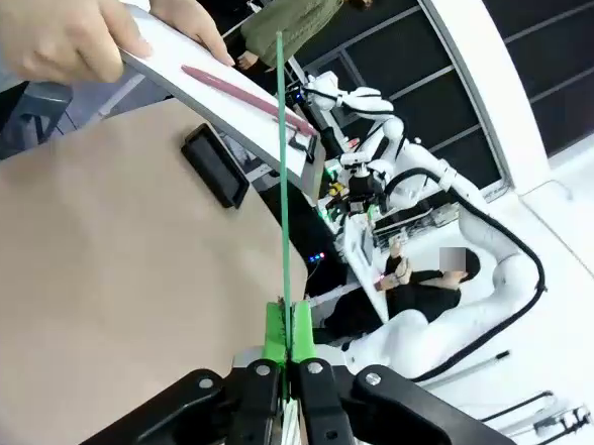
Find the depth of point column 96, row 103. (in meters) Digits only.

1.82

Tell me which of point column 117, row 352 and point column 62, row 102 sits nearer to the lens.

point column 117, row 352

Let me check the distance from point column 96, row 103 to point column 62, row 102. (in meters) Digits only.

0.89

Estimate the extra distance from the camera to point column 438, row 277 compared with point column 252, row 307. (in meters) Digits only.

1.84

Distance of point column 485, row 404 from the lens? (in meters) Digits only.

2.43

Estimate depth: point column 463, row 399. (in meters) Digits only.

2.62

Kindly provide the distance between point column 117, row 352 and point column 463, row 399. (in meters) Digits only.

3.07

